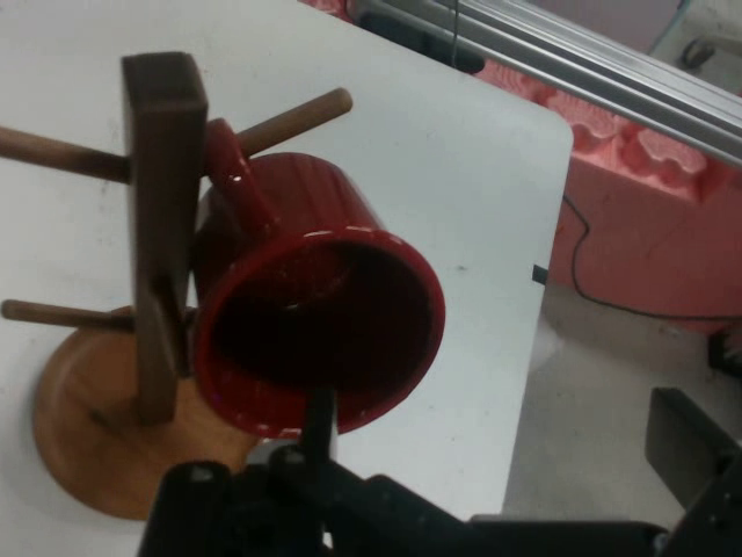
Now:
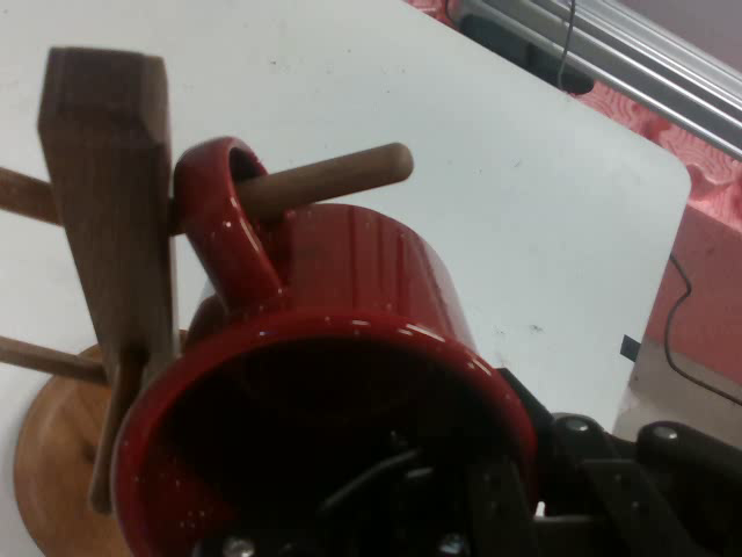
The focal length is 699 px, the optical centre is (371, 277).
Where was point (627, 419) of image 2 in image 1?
[557, 362]
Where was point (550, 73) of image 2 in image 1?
[445, 56]
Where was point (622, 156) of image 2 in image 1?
[513, 119]
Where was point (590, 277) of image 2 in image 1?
[500, 222]
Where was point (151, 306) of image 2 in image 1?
[182, 239]
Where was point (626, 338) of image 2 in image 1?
[536, 267]
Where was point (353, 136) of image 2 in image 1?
hidden
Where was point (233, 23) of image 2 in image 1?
[163, 38]
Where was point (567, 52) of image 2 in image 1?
[457, 36]
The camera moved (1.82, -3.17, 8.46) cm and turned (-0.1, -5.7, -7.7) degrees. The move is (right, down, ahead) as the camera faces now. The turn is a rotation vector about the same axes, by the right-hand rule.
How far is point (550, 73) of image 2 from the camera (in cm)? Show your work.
Match in image 1: (445, 56)
Lens distortion: small
With the camera's turn undone = (445, 56) rotated by (0.1, 5.7, 7.7) degrees = (546, 68)
Parallax in y = 68 − 73 = -5 px, too small to triangulate
Depth ≈ 89.9 cm
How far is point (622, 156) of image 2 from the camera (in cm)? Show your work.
Match in image 1: (513, 119)
Lens distortion: small
With the camera's turn undone = (513, 119) rotated by (0.1, 5.7, 7.7) degrees = (608, 139)
Parallax in y = 139 − 156 = -17 px
Pixels from centre = 139 − 277 = -138 px
Depth = (focal length × move down − pixels from centre × move ahead) / parallax = (699 × (-3.17) − (-138) × 8.46) / (-17) = (-2215.83 − (-1167.48)) / (-17) = -1048.35 / (-17) = 61.7 cm
